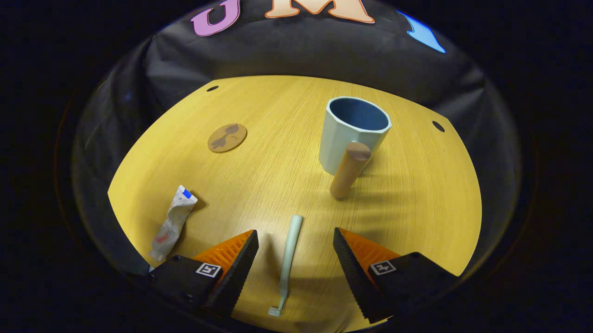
Prompt: Between the point at (363, 245) and the point at (378, 209), which is at greater depth?
Response: the point at (378, 209)

Prompt: Which one's nearer, the point at (182, 107) or the point at (293, 102)?
Response: the point at (293, 102)

Prompt: Between the point at (263, 124) and the point at (276, 59), which is nearer the lens?
Response: the point at (263, 124)

Prompt: How far into the scene is the point at (348, 141), counting from the camera? In m, please.
Response: approx. 0.141 m

Prompt: Length of the straight line joining the point at (378, 209) and the point at (348, 141)? In m, please.
Response: approx. 0.113 m

